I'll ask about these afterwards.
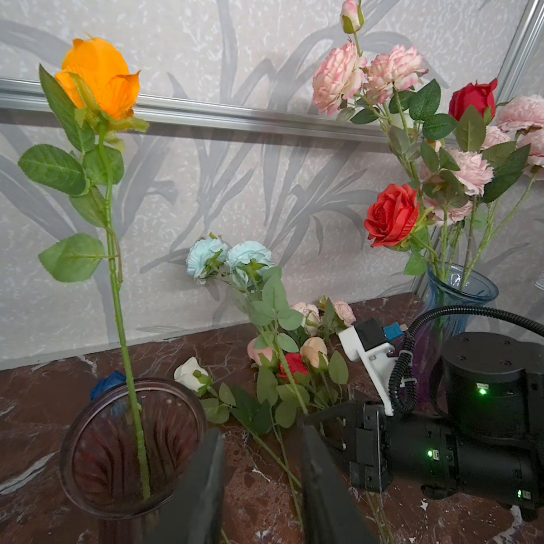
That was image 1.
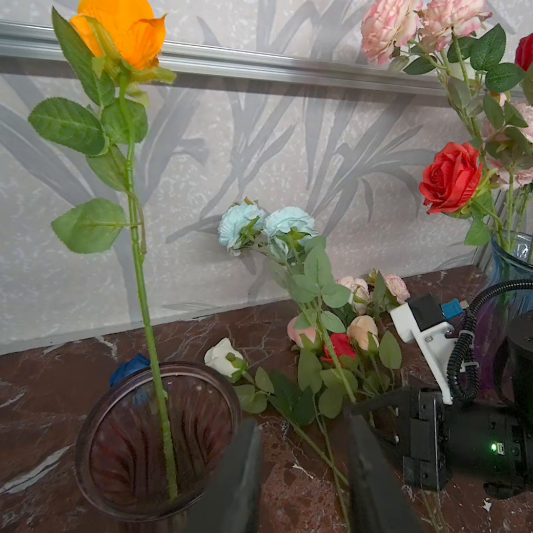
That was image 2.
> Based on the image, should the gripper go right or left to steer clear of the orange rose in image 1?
Right
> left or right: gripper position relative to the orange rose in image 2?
Right
